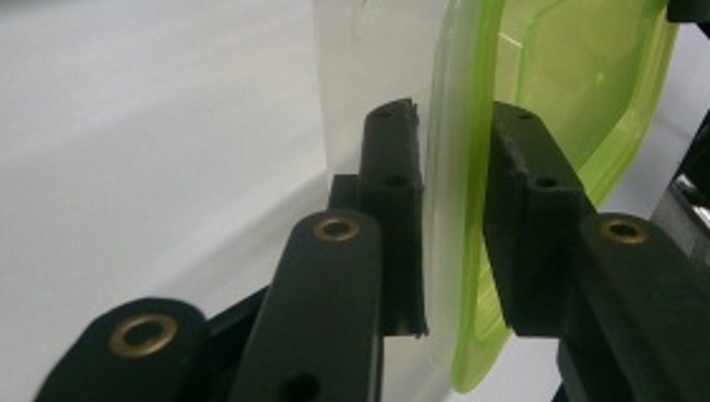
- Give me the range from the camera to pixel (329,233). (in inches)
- Approximately 3.0 inches.
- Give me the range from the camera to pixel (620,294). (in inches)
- Approximately 2.4 inches.
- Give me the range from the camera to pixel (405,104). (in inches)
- Approximately 4.5 inches.
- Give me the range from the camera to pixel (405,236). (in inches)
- Approximately 3.3 inches.
